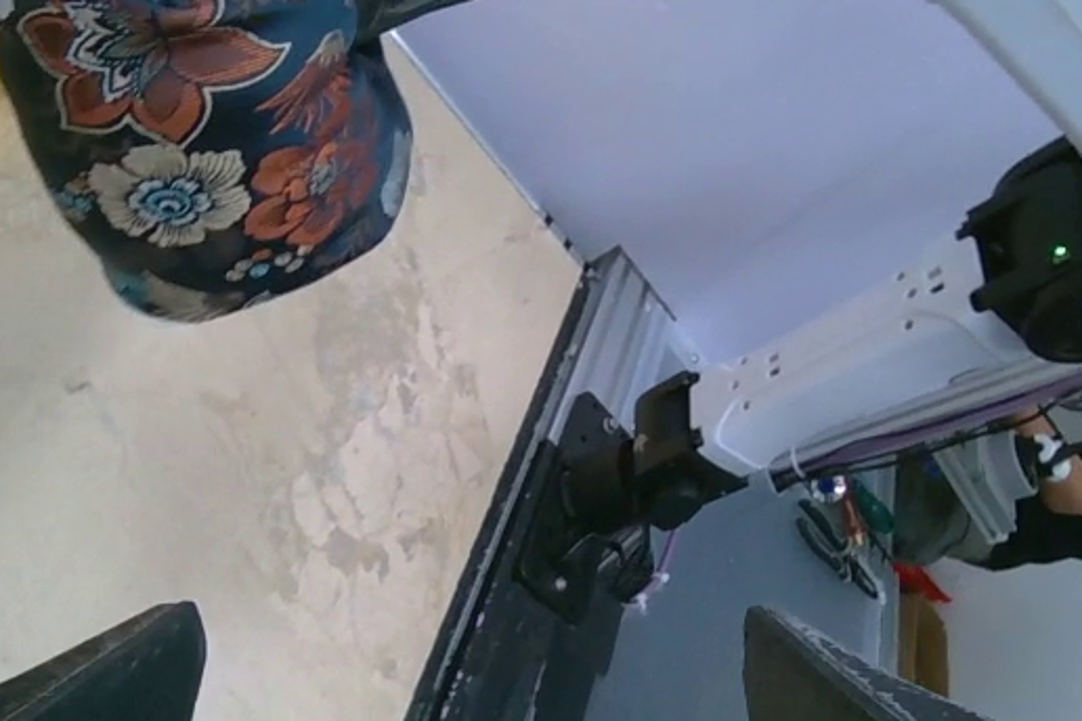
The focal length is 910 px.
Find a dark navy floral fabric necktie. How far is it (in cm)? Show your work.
Location: (214, 118)
Edges: (33, 163), (353, 42)
Apparent size = sqrt((353 - 33)^2 + (163 - 42)^2) = 342 px
Actual size: about 5.8 cm
Depth = focal length * actual size / apparent size = 910 * 5.8 / 342 = 15.4 cm
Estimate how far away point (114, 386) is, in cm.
46.3
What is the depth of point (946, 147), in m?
0.718
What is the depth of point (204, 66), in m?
0.141
